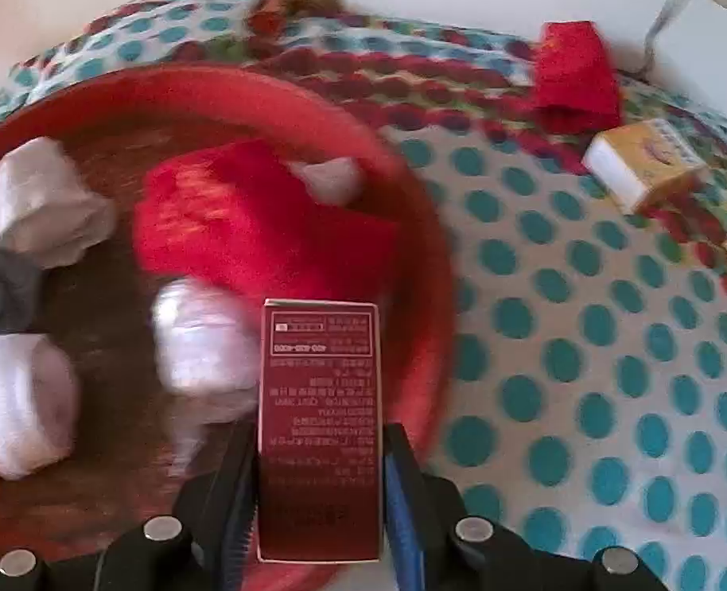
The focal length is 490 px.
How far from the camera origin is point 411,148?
0.30 metres

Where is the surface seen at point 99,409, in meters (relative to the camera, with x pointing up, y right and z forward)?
(-0.053, -0.122, 0.198)

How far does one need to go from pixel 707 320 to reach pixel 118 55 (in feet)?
1.49

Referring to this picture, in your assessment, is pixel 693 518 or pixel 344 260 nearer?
pixel 344 260

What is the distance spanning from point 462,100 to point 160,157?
214 mm

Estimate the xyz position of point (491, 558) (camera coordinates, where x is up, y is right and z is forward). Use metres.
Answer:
(-0.041, 0.021, 0.067)

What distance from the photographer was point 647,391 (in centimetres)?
22.8

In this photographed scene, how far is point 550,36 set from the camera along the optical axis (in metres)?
0.33

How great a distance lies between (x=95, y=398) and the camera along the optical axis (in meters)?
0.20

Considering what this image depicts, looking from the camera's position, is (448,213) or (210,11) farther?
(210,11)

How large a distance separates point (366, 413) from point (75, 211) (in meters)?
0.20

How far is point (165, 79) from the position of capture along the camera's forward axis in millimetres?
275

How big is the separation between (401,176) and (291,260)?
0.10 metres

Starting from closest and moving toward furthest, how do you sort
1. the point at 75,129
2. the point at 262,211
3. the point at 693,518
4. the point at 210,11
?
the point at 262,211
the point at 693,518
the point at 75,129
the point at 210,11

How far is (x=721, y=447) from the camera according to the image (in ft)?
0.70

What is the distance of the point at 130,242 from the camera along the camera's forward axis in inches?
9.70

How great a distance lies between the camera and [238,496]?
0.272 ft

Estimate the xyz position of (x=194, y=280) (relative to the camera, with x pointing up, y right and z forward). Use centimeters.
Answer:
(0.6, -6.7, 18.7)

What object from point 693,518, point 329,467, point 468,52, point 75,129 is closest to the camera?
point 329,467

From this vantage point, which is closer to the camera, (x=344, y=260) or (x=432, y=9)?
(x=344, y=260)

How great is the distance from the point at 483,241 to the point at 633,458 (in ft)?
0.47

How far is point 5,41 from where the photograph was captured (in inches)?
16.48

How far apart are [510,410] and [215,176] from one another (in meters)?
0.16
